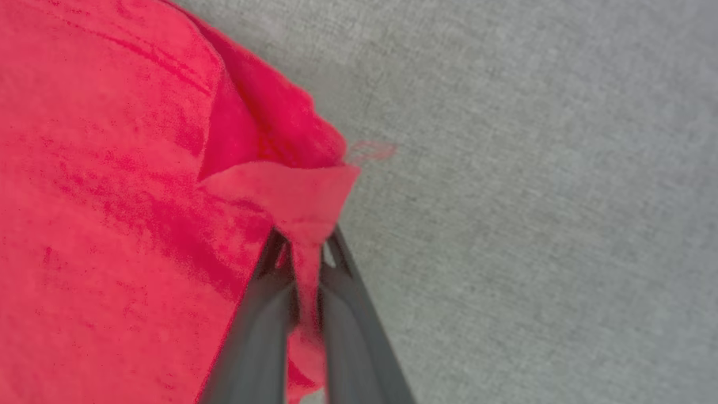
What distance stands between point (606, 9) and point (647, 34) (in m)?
0.02

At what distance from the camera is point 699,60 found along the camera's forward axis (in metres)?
0.16

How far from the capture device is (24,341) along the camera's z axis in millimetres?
126

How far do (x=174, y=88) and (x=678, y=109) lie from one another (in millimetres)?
183

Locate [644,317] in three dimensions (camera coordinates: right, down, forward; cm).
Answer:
(11.2, 4.5, 16.8)

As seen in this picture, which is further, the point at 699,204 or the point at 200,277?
the point at 699,204

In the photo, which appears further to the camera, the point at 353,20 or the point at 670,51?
the point at 670,51

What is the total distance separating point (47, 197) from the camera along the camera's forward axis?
11.8 centimetres

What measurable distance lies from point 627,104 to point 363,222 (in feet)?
0.34

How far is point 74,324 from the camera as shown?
5.01 inches

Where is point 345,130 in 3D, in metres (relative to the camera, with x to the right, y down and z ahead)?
(-0.005, -0.025, 0.133)

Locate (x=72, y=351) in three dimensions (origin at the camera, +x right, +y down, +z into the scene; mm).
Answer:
(-107, 56, 129)

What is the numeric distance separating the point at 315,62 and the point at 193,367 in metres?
0.12

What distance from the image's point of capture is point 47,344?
0.13 metres

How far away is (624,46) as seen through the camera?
0.15 metres

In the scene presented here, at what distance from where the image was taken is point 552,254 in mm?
155

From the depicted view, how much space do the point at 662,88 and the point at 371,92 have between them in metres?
0.11

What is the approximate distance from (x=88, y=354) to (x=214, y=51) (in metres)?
0.12

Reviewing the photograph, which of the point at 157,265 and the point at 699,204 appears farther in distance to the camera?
the point at 699,204

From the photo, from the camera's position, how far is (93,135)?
0.12 m

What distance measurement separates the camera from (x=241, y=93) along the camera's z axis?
122 mm
